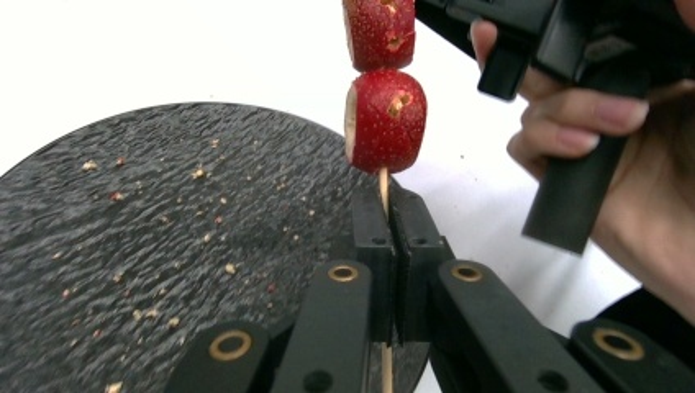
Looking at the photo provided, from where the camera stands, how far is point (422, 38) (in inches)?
18.42

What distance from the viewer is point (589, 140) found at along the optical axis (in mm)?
135

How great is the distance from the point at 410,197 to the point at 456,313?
1.64 inches

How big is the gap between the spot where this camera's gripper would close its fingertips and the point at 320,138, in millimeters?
137

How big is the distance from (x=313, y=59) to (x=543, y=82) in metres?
0.25

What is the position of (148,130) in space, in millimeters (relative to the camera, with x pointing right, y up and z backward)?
(-116, 39, -205)

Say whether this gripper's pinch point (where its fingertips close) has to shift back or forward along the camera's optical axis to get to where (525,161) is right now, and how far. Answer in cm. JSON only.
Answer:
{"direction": "forward", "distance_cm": 4.3}

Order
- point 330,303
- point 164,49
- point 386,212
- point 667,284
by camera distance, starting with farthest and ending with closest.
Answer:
point 164,49, point 667,284, point 386,212, point 330,303

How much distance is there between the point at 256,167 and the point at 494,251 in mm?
166

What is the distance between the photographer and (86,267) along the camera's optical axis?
15.2 cm

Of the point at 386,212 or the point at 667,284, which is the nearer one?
the point at 386,212

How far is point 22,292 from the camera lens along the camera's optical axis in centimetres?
13.5

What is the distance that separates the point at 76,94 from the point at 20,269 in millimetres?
145

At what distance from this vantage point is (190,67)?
0.946 feet

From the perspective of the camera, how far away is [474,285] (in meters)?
0.07

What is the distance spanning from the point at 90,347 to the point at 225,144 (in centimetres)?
12.6

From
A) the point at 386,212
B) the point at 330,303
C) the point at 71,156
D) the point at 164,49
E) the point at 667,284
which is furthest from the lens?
the point at 164,49

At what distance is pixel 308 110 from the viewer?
293 mm

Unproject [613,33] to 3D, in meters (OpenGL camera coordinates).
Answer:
(0.097, 0.060, -0.128)

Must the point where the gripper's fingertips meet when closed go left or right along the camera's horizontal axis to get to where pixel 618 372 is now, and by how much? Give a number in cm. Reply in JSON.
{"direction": "right", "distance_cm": 3.0}

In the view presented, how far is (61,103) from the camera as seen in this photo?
0.23 metres

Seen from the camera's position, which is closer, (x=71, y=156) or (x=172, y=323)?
(x=172, y=323)

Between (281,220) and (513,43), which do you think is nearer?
(513,43)

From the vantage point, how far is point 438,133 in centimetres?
32.2

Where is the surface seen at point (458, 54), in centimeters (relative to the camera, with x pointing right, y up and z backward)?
(14.4, 18.6, -46.3)

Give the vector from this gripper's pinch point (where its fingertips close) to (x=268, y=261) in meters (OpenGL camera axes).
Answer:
(-0.050, -0.025, -0.067)

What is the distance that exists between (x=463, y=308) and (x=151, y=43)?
0.33m
